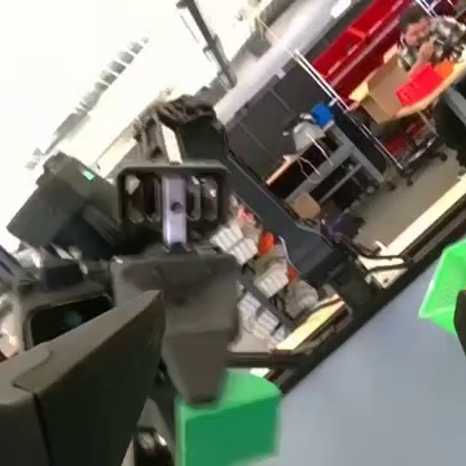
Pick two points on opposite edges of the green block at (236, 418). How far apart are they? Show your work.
Physical span ≈ 3.7 cm
Edge pixels: (176, 418), (277, 418)
Apparent span = 277 - 176 = 101 px
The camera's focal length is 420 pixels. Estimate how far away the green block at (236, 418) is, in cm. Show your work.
Depth = focal length * physical span / apparent span = 420 * 3.7 / 101 = 15.4 cm
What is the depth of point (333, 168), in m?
4.16
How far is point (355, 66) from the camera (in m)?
3.87
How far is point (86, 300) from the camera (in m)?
0.23
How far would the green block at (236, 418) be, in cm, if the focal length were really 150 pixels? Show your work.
Depth = focal length * physical span / apparent span = 150 * 3.7 / 101 = 5.5 cm
